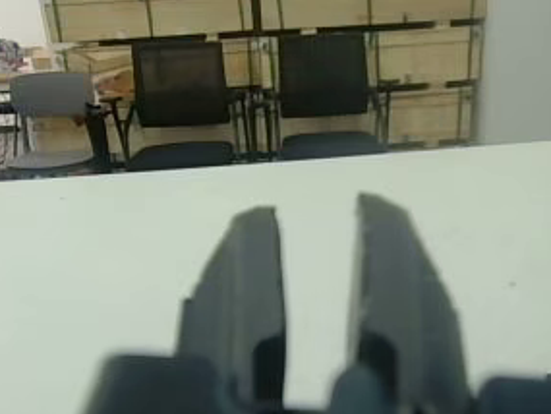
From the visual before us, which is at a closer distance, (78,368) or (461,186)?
(78,368)

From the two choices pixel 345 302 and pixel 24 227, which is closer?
pixel 345 302

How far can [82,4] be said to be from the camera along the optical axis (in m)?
2.896

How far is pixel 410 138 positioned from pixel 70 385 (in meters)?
2.894

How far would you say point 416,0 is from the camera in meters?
2.832

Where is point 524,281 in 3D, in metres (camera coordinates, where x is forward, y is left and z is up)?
(0.346, -0.156, -0.046)

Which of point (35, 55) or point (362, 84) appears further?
point (35, 55)

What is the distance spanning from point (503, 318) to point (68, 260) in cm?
33.0

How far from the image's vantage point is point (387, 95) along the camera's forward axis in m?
2.963

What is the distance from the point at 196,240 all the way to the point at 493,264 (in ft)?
0.777

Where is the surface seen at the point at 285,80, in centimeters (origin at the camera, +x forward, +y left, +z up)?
(279.7, -4.9, 60.1)

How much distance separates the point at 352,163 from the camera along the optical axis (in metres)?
0.696

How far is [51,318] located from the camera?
36.0 centimetres

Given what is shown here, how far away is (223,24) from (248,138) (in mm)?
557

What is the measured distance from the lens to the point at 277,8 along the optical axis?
9.388 ft

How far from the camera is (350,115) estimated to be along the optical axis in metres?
2.866

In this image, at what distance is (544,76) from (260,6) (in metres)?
1.408

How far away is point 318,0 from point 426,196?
2.501 meters

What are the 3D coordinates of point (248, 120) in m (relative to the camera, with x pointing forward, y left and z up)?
(2.866, 0.130, 0.418)

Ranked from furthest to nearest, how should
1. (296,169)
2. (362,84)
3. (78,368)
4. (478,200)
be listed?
(362,84)
(296,169)
(478,200)
(78,368)

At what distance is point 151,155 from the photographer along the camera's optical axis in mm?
2633

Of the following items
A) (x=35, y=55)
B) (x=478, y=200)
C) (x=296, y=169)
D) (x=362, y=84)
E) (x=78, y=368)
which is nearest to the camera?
(x=78, y=368)

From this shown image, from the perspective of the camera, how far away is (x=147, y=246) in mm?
477
